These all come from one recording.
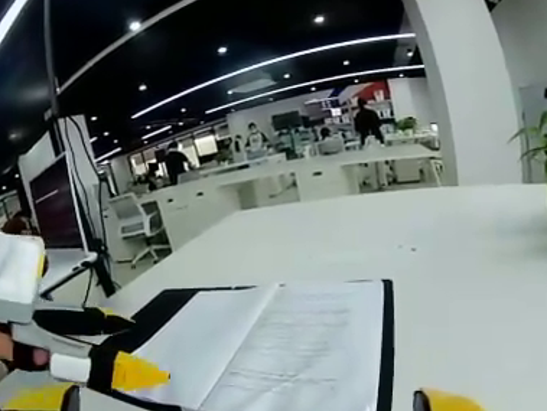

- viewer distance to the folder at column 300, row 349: 0.34 meters
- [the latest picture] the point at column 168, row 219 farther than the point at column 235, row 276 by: 2.37 meters
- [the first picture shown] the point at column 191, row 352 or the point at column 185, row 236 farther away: the point at column 185, row 236
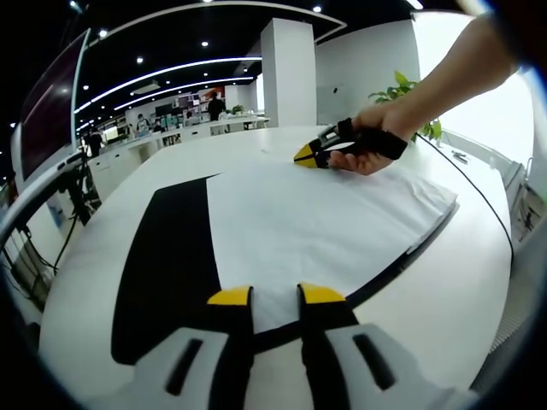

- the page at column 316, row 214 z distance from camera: 0.20 meters
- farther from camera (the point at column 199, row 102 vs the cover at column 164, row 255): the point at column 199, row 102
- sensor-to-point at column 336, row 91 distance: 2.81 meters
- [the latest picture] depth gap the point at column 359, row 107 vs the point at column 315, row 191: 2.25 meters
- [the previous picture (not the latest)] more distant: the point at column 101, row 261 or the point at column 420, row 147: the point at column 420, row 147
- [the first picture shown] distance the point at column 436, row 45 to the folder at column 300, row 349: 2.89 meters
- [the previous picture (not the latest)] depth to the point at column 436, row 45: 2.20 meters
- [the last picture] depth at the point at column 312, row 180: 0.27 meters
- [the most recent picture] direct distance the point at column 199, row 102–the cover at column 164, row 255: 5.34 meters
